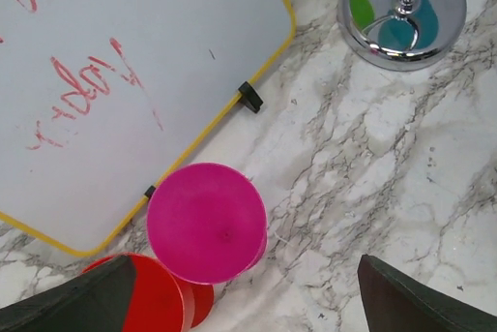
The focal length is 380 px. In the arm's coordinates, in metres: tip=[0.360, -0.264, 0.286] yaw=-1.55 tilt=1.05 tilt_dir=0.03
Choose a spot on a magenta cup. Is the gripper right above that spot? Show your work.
Magenta cup: at (207, 215)
Where the gripper would land: (263, 276)
Gap right in the picture ≈ -0.048 m
Gap up in the picture ≈ 0.053 m
Picture right, in the arm's axes = (cos(yaw), sin(yaw)) = (cos(-1.55), sin(-1.55)) = (0.021, -1.000)
Picture up, in the arm's axes = (-sin(yaw), cos(yaw)) = (1.000, 0.021)
Move = gap right · picture right + gap up · picture up = -0.048 · (0.021, -1.000) + 0.053 · (1.000, 0.021) = (0.052, 0.049) m
New position = tip + move = (0.360, -0.264) + (0.052, 0.049) = (0.412, -0.215) m
Distance to move = √(0.052² + 0.049²) = 0.071 m
Lined up (within 0.02 m)? 0.071 ≥ 0.02, so no
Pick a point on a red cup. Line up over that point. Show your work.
Red cup: at (161, 307)
Where the gripper would land: (263, 276)
Gap right in the picture ≈ -0.083 m
Gap up in the picture ≈ -0.027 m
Picture right, in the arm's axes = (cos(yaw), sin(yaw)) = (cos(-1.55), sin(-1.55)) = (0.021, -1.000)
Picture up, in the arm's axes = (-sin(yaw), cos(yaw)) = (1.000, 0.021)
Move = gap right · picture right + gap up · picture up = -0.083 · (0.021, -1.000) + (-0.027) · (1.000, 0.021) = (-0.029, 0.082) m
New position = tip + move = (0.360, -0.264) + (-0.029, 0.082) = (0.331, -0.182) m
Distance to move = √((-0.029)² + 0.082²) = 0.087 m
Lined up already (within 0.02 m)? 0.087 ≥ 0.02, so no
